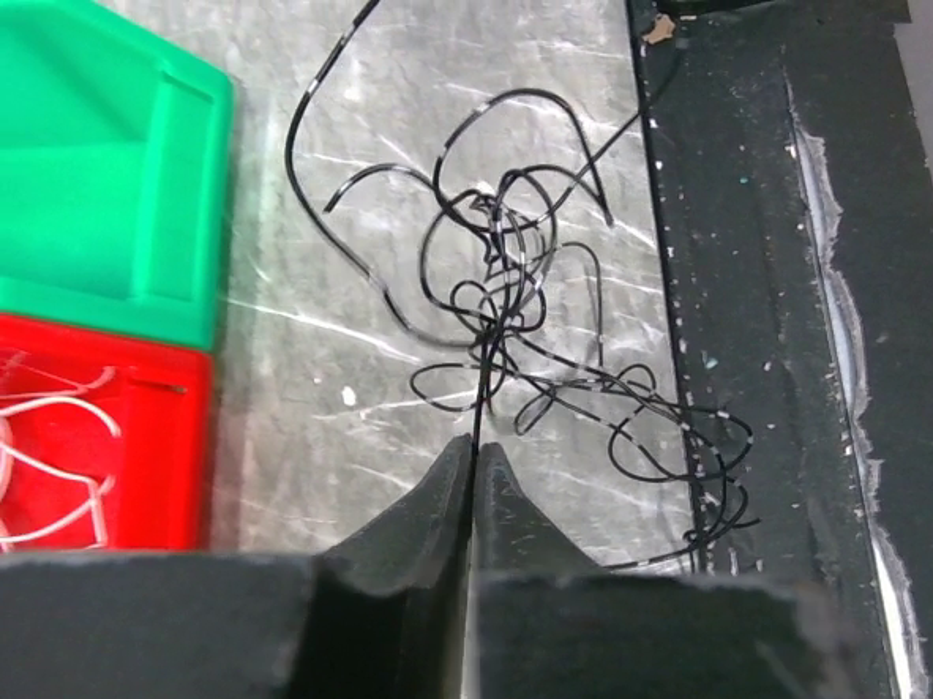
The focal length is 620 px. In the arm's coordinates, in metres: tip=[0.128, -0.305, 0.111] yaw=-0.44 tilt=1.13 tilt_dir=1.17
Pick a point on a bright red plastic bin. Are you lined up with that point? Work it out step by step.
Bright red plastic bin: at (128, 493)
Going straight down, the gripper lands at: (506, 489)
Error right in the image ≈ -0.125 m
Error up in the image ≈ -0.007 m
Image right, in the arm's axes = (cos(yaw), sin(yaw)) = (cos(-0.44), sin(-0.44)) = (0.905, -0.426)
Image up, in the arm's axes = (-sin(yaw), cos(yaw)) = (0.426, 0.905)
Move = error right × image right + error up × image up = -0.125 × (0.905, -0.426) + (-0.007) × (0.426, 0.905) = (-0.116, 0.047) m
New position = tip + move = (0.128, -0.305) + (-0.116, 0.047) = (0.012, -0.258) m
Distance to move = √((-0.116)² + 0.047²) = 0.125 m
Lined up (within 0.02 m)? 0.125 ≥ 0.02, so no
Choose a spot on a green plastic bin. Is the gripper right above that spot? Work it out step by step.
Green plastic bin: at (114, 119)
Going straight down, the gripper lands at: (506, 489)
Error right in the image ≈ -0.173 m
Error up in the image ≈ 0.155 m
Image right, in the arm's axes = (cos(yaw), sin(yaw)) = (cos(-0.44), sin(-0.44)) = (0.905, -0.426)
Image up, in the arm's axes = (-sin(yaw), cos(yaw)) = (0.426, 0.905)
Move = error right × image right + error up × image up = -0.173 × (0.905, -0.426) + 0.155 × (0.426, 0.905) = (-0.091, 0.214) m
New position = tip + move = (0.128, -0.305) + (-0.091, 0.214) = (0.037, -0.091) m
Distance to move = √((-0.091)² + 0.214²) = 0.233 m
Lined up (within 0.02 m)? 0.233 ≥ 0.02, so no
